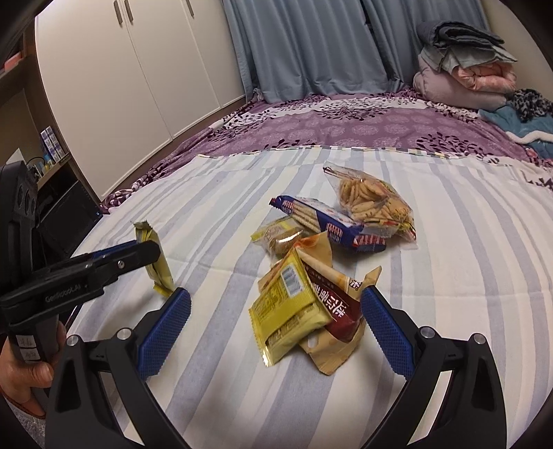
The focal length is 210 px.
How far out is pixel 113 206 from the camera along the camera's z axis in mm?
563

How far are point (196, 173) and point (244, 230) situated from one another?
45.0 centimetres

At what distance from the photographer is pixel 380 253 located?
180mm

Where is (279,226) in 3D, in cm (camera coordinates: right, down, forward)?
(0.3, 0.2, 21.2)

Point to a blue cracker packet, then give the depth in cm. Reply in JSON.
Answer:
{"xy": [328, 224], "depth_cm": 17.7}

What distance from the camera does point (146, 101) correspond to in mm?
671

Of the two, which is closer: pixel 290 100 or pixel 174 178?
pixel 174 178

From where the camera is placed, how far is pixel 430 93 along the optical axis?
2.472ft

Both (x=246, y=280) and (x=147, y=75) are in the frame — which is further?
(x=147, y=75)

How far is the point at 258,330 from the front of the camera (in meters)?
0.145

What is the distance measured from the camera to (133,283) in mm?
233

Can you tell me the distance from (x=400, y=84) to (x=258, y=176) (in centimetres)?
122.0

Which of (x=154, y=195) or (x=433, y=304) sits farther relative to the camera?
(x=154, y=195)

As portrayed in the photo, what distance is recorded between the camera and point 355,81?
1034 mm

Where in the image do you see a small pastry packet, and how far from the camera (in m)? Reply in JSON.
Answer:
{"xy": [280, 235], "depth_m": 0.205}

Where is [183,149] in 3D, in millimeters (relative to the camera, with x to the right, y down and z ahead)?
(-432, -350, 887)

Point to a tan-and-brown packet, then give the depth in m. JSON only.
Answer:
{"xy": [340, 304], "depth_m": 0.119}

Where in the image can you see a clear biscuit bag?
[373, 204]

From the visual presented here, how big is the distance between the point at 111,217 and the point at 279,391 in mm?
576

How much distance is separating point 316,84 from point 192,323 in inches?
55.88

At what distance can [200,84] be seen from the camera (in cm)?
92.6
